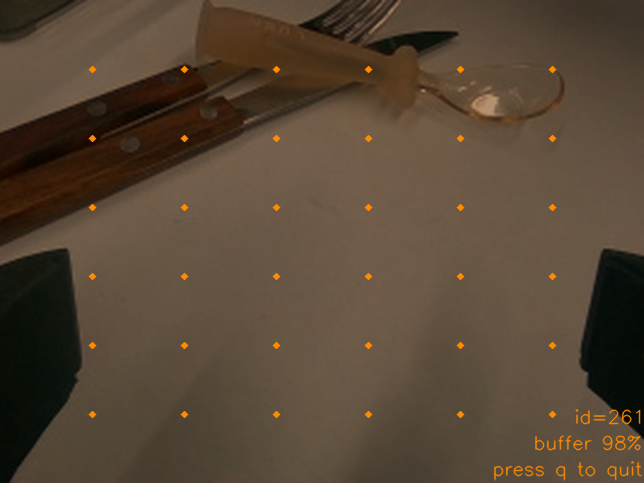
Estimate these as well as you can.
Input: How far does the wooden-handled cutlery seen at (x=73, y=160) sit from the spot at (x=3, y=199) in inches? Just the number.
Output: 0.8
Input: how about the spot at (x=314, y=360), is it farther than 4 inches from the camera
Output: yes
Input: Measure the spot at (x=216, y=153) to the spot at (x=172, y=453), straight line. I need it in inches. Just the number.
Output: 3.6
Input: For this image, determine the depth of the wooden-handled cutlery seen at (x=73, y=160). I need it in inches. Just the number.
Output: 5.7
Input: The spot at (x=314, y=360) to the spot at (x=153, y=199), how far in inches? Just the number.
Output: 2.7
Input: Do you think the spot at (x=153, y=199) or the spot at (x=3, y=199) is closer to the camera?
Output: spot at (x=3, y=199)
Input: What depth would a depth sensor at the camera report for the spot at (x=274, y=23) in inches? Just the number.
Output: 6.9
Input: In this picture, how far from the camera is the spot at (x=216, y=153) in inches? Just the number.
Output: 6.6
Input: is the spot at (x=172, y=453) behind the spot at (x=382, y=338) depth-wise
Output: no
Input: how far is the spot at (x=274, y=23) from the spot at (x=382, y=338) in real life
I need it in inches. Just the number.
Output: 4.4
